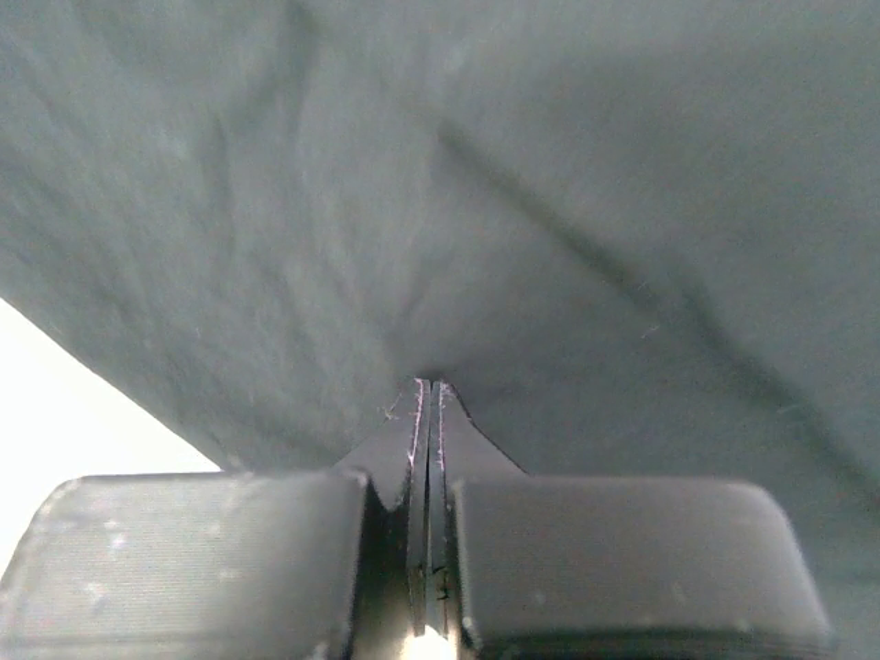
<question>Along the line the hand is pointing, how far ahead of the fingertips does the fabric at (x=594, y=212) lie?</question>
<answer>About 0.031 m</answer>
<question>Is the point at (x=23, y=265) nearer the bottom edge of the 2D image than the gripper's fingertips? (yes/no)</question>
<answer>No</answer>
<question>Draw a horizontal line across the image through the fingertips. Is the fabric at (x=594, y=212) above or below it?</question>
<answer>Above</answer>
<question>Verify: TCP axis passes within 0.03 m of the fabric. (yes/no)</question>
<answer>No</answer>
